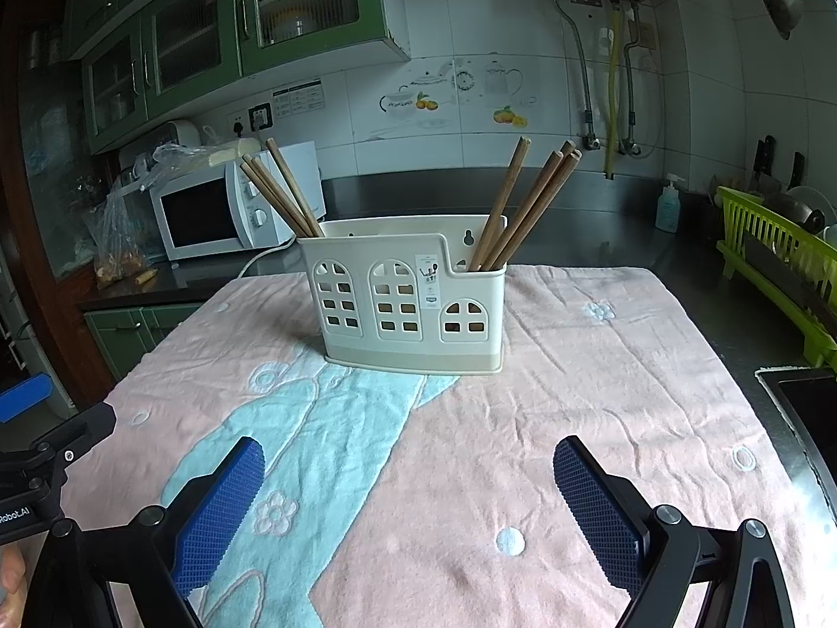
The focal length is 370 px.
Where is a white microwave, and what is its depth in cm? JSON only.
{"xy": [211, 209], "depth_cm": 81.0}
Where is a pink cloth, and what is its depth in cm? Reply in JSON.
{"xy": [428, 615], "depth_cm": 17.0}
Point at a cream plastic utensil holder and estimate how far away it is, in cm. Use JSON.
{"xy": [395, 295], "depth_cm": 32.7}
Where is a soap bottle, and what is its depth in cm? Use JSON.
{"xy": [668, 204], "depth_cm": 74.3}
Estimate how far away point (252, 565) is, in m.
0.202
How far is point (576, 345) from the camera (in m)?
0.375
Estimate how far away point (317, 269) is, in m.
0.339
